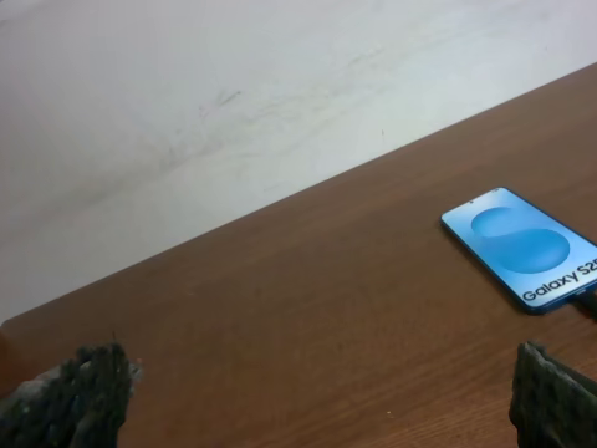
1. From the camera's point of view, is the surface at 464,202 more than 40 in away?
no
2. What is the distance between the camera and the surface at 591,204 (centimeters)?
33.9 cm.
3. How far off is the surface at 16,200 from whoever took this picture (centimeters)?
61.3 cm from the camera.
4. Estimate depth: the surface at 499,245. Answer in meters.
Somewhere near 0.335 m.
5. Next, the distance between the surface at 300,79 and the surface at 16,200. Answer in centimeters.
Best guess: 44.6 cm.
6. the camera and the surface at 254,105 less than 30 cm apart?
no
